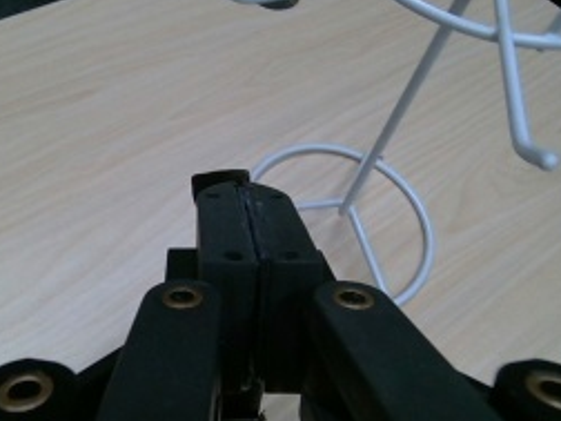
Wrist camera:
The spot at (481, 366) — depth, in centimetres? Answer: About 32cm.
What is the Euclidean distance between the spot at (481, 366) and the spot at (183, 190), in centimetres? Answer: About 22cm.
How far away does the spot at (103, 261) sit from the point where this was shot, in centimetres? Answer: About 30cm.
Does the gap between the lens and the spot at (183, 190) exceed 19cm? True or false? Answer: True.
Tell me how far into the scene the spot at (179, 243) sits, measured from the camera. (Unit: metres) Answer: About 0.32m.
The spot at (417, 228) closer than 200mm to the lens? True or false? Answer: False.
